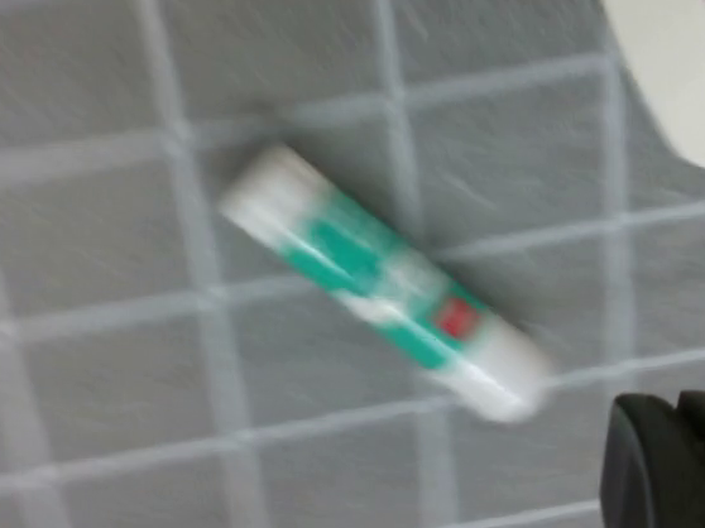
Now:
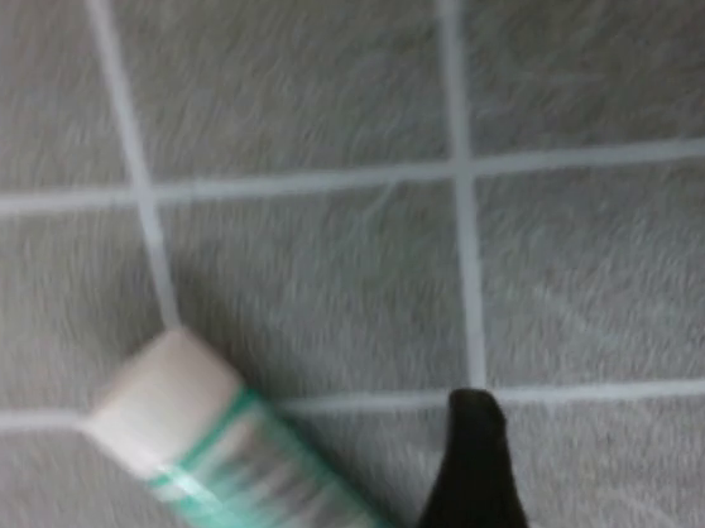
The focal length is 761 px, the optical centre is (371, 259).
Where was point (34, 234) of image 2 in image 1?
[43, 176]
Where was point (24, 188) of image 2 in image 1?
[34, 142]
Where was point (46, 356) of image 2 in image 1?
[56, 273]
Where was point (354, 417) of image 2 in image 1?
[295, 295]
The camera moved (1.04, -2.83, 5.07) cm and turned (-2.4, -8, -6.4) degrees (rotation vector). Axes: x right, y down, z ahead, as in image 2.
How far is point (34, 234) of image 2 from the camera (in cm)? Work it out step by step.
In image 1: (43, 176)
Lens distortion: small
With the camera's turn undone = (43, 176) rotated by (2.4, 8, 6.4) degrees = (173, 119)
Parallax in x = 173 − 34 = 139 px
Pixels from centre = 173 − 371 = -198 px
Depth = (focal length × move right − pixels from centre × move ahead) ÷ parallax = (761 × 1.04 − (-198) × 5.07) ÷ 139 = (791.44 − (-1003.86)) ÷ 139 = 1795.3 ÷ 139 = 12.9 cm
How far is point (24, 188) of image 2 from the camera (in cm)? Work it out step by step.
In image 1: (34, 142)
Lens distortion: small
With the camera's turn undone = (34, 142) rotated by (2.4, 8, 6.4) degrees = (168, 86)
Parallax in x = 168 − 24 = 144 px
Pixels from centre = 168 − 371 = -203 px
Depth = (focal length × move right − pixels from centre × move ahead) ÷ parallax = (761 × 1.04 − (-203) × 5.07) ÷ 144 = (791.44 − (-1029.21)) ÷ 144 = 1820.65 ÷ 144 = 12.6 cm
